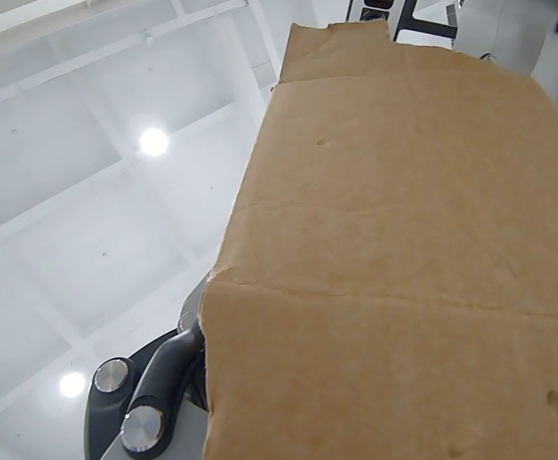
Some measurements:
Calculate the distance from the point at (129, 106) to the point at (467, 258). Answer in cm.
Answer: 432.3 cm
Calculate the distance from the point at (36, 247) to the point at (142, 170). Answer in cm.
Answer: 157.8 cm
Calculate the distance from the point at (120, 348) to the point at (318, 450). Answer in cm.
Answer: 512.0 cm
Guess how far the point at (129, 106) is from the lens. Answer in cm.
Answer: 363.2 cm
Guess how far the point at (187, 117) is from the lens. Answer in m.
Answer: 3.886 m
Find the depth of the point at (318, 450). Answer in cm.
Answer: 4.8 cm
